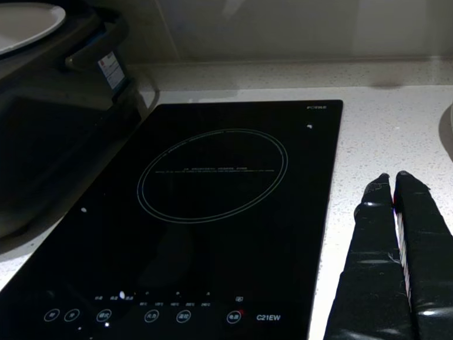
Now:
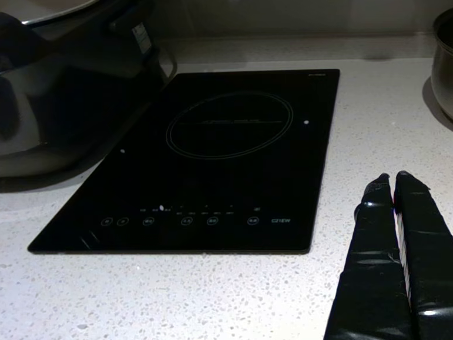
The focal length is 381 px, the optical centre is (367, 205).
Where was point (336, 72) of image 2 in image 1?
[338, 103]
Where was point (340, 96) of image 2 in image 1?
[343, 136]
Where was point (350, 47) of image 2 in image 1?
[355, 73]
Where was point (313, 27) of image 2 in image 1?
[312, 50]
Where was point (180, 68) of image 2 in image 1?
[162, 97]
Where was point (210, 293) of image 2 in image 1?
out of view
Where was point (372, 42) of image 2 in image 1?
[379, 67]
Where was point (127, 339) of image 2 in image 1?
out of view
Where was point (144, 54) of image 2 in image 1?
[114, 89]
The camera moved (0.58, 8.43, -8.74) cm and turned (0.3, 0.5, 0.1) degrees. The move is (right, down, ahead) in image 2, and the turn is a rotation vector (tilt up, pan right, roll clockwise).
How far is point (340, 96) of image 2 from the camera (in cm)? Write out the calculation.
In image 1: (343, 136)
Lens distortion: small
Corrected for the turn = (343, 136) rotated by (-0.3, -0.5, -0.1) degrees = (340, 138)
Parallax in y = 138 − 96 = 42 px
Pixels from centre = 138 − 205 = -67 px
Depth = (focal length × move down − pixels from centre × move ahead) ÷ parallax = (381 × 8.43 − (-67) × (-8.74)) ÷ 42 = (3211.83 − 585.58) ÷ 42 = 2626.25 ÷ 42 = 62.5 cm
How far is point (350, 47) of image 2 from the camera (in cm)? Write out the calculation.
In image 1: (355, 73)
Lens distortion: small
Corrected for the turn = (355, 73) rotated by (-0.3, -0.5, -0.1) degrees = (351, 75)
Parallax in y = 75 − 47 = 28 px
Pixels from centre = 75 − 205 = -130 px
Depth = (focal length × move down − pixels from centre × move ahead) ÷ parallax = (381 × 8.43 − (-130) × (-8.74)) ÷ 28 = (3211.83 − 1136.2) ÷ 28 = 2075.63 ÷ 28 = 74.1 cm
